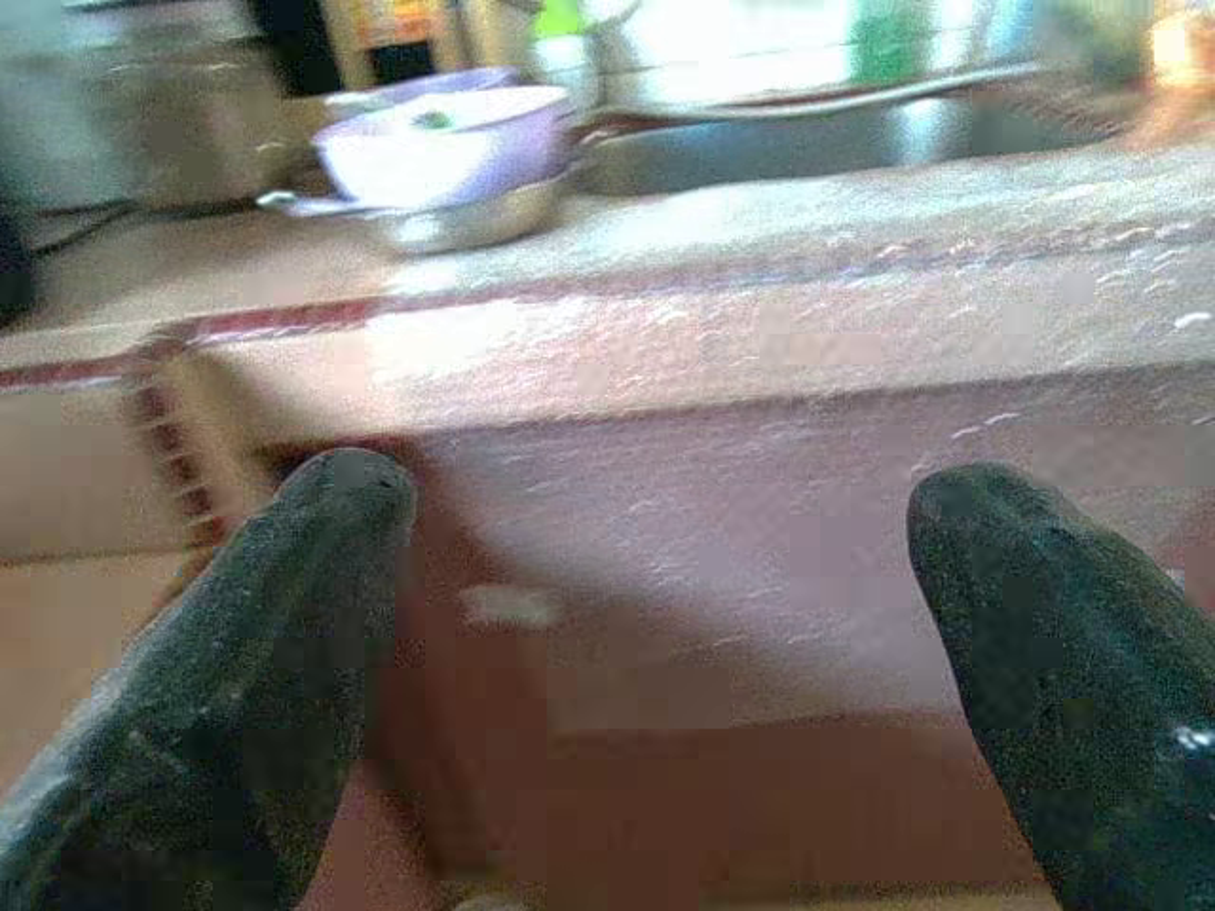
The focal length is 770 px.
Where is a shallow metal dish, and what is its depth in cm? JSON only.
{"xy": [486, 223], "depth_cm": 41.7}
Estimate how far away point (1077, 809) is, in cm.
6.6
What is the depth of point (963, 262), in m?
0.359
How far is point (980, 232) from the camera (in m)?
0.363
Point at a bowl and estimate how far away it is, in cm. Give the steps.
Location: (462, 147)
Opposite edges: (326, 165), (565, 135)
Size in pixels = √((565 − 326)² + (165 − 135)²) = 241 px
Real size ≈ 13.7 cm
Depth = focal length × real size ÷ size in pixels = 770 × 13.7 ÷ 241 = 43.8 cm
